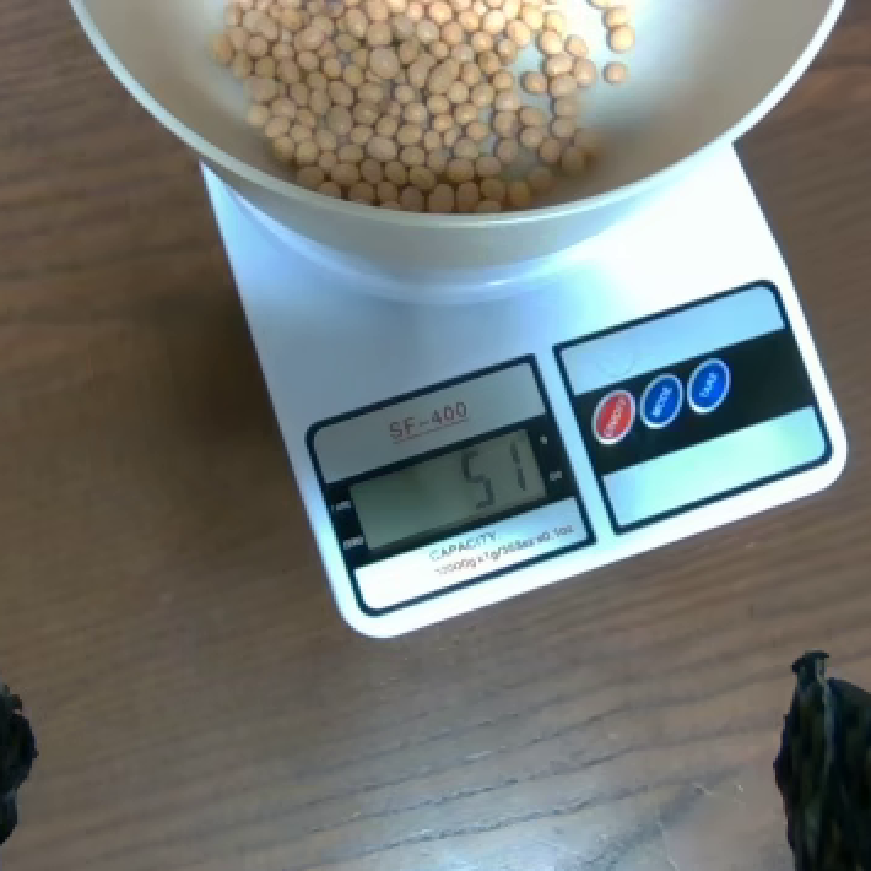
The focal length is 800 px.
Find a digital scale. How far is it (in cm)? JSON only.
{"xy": [555, 418], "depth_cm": 22.2}
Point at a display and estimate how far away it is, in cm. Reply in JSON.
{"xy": [479, 479], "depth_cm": 22.0}
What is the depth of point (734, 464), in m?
0.22
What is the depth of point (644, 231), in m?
0.23
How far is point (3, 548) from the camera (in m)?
0.23
